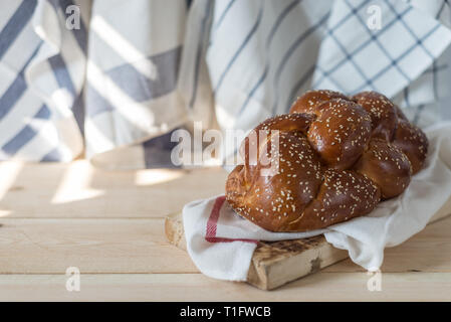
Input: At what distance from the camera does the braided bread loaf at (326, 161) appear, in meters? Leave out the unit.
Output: 1.044
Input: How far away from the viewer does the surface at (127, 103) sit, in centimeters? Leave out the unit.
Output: 143.2
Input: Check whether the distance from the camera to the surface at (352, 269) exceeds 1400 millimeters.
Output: No.
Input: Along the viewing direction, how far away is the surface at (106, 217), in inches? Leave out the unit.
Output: 47.7
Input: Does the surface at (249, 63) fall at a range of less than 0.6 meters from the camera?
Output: No.
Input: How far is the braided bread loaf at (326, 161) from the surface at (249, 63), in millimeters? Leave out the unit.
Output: 385
